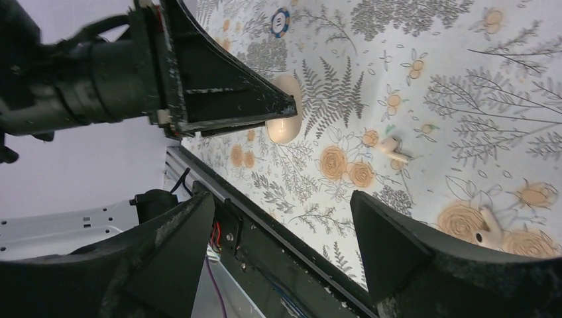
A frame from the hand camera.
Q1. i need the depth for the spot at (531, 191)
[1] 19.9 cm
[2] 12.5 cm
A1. [1] 19.9 cm

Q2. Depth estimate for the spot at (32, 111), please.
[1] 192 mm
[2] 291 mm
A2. [1] 192 mm

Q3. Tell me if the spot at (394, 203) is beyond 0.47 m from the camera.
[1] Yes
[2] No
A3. [2] No

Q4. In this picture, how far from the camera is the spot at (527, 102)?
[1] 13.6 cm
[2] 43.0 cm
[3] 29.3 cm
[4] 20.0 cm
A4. [4] 20.0 cm

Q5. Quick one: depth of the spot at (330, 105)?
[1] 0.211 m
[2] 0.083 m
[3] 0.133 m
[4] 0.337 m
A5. [4] 0.337 m

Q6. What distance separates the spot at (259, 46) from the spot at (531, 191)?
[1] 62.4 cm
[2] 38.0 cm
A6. [2] 38.0 cm

